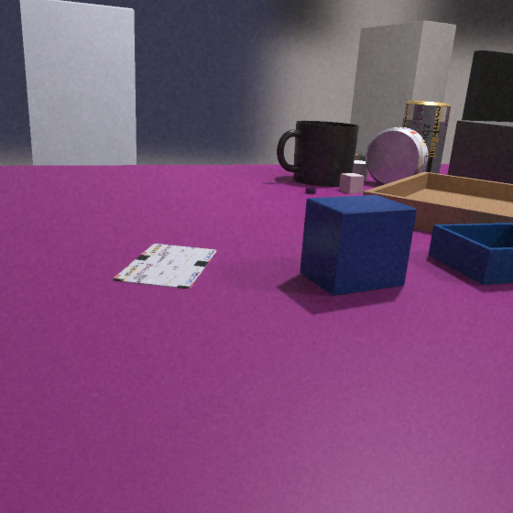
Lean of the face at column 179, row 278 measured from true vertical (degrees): 90
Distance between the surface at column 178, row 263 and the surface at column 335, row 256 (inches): 5
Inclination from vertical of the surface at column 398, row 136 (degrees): 1
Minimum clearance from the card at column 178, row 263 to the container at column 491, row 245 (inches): 7
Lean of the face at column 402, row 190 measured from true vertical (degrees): 0
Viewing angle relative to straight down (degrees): 71
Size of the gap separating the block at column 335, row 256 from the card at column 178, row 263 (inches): 3
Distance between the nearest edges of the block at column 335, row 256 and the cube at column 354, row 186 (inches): 12
